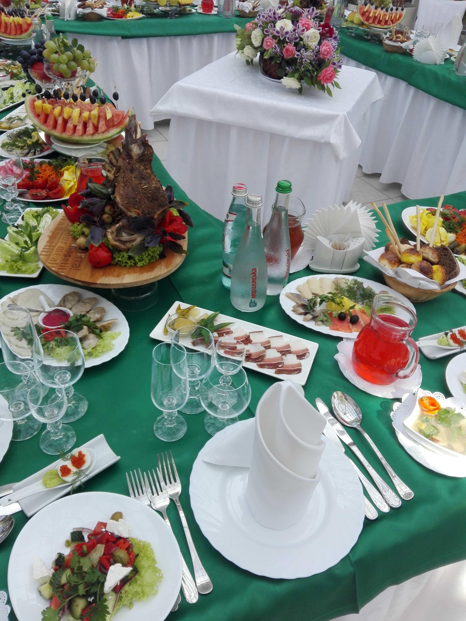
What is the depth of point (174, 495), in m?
0.642
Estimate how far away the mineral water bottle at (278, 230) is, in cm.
103.2
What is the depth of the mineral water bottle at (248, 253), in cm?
98.0
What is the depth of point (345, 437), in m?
0.749
